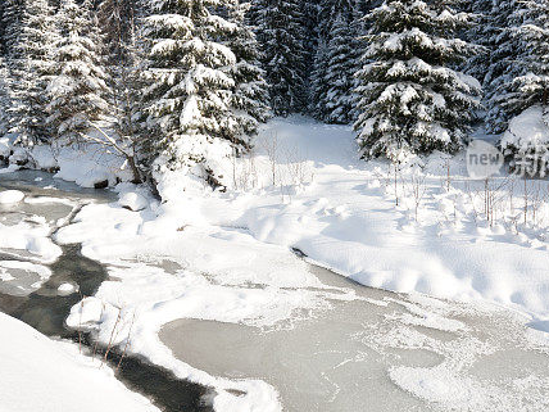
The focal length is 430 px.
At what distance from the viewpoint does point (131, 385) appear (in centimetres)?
548

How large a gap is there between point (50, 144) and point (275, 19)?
14.0 meters

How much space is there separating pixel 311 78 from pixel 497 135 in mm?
13289

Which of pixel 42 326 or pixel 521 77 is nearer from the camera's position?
pixel 42 326

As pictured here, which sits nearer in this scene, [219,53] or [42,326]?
[42,326]

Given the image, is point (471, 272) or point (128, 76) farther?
point (128, 76)

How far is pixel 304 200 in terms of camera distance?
466 inches

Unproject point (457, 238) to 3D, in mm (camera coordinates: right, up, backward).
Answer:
(3584, -577, -9091)

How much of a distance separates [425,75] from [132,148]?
34.0ft

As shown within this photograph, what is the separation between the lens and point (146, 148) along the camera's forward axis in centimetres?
1489

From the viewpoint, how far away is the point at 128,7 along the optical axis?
32193 mm

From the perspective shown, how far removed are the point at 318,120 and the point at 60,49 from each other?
1613 centimetres

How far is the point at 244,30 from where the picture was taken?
16519 millimetres

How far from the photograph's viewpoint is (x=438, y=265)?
8.51 m

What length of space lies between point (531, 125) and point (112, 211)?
1239cm

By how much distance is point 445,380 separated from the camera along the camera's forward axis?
5754 mm

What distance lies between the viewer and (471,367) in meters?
6.02

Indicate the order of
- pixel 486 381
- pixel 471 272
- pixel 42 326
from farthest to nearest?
1. pixel 471 272
2. pixel 42 326
3. pixel 486 381

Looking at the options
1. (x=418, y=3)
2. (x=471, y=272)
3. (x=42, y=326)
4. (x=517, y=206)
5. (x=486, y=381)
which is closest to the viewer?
(x=486, y=381)

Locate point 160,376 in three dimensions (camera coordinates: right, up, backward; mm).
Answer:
(-1486, -2162, -5734)

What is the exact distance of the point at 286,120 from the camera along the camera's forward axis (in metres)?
25.8

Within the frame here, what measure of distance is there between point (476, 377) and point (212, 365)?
330cm

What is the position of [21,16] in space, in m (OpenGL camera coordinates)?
(-22.89, 17.13, -35.62)
